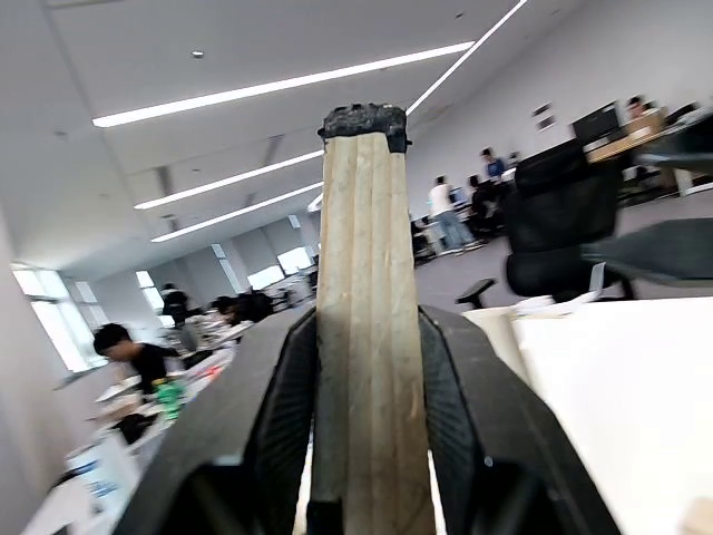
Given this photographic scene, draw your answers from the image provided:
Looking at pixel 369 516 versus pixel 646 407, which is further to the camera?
pixel 646 407

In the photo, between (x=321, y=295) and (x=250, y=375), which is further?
(x=321, y=295)

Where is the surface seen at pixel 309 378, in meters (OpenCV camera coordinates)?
(-0.013, 0.020, 0.078)

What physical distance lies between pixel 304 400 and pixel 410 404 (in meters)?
0.03

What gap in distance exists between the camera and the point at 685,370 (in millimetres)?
413

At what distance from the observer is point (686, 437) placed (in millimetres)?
333

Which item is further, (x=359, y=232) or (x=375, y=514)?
(x=359, y=232)

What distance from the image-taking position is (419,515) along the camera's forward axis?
72 millimetres

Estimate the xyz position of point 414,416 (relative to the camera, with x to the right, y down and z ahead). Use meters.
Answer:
(0.012, 0.029, 0.079)

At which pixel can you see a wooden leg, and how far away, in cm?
(367, 246), 9.9 cm

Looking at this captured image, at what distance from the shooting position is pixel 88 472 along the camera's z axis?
2.184 ft

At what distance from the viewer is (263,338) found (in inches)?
2.86

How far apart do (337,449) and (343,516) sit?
0.043 ft

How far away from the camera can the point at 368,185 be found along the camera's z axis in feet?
0.36

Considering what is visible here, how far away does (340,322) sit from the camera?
0.09m

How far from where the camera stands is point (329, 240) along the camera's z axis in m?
0.10

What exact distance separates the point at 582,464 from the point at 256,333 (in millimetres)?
63

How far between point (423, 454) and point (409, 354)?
23 millimetres
